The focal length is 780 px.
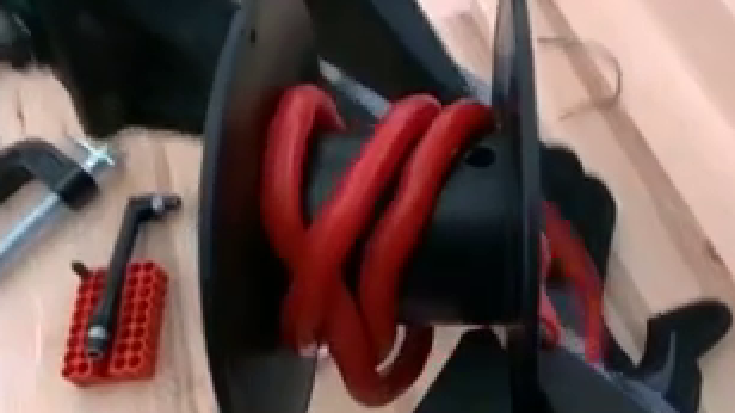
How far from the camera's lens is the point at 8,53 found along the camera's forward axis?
16.9cm

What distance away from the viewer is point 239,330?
0.349 feet

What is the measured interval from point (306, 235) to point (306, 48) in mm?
39

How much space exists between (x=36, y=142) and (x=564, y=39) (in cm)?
33.6

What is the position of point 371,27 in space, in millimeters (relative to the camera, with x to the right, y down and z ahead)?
(1, -40, 175)

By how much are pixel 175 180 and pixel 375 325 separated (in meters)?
0.39

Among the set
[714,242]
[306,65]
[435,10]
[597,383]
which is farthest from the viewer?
[435,10]

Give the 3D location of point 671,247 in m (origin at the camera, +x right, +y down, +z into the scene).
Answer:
(0.154, 0.021, 0.379)

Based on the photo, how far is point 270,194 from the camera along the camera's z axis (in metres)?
0.11

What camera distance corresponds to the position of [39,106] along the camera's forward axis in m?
0.55

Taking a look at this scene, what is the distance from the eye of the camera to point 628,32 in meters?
0.46

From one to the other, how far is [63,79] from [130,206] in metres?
0.30

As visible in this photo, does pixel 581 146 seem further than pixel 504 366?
Yes

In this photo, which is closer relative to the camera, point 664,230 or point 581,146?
point 664,230

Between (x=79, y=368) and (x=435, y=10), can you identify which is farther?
(x=435, y=10)

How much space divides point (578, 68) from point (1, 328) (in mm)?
366

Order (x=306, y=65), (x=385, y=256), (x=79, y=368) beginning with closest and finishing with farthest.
(x=385, y=256), (x=306, y=65), (x=79, y=368)

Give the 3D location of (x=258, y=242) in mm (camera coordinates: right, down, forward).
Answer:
(-15, 5, 112)

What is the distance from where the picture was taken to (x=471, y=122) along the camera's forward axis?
0.386 feet

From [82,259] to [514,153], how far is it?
407mm

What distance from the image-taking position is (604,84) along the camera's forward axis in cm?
44.5

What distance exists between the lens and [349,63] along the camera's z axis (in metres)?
0.19

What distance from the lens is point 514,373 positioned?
0.09m
